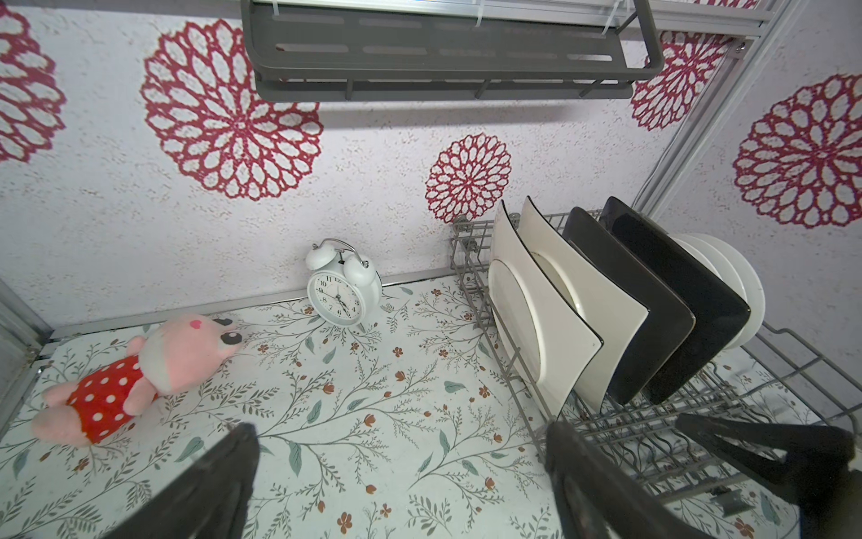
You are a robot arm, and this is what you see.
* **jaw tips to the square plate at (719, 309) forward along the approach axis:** 0.194 meters
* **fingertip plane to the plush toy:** 0.226 meters
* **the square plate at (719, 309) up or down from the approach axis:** down
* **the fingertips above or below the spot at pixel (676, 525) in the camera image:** above
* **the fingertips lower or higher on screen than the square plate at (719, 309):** lower
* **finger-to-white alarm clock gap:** 0.379 meters
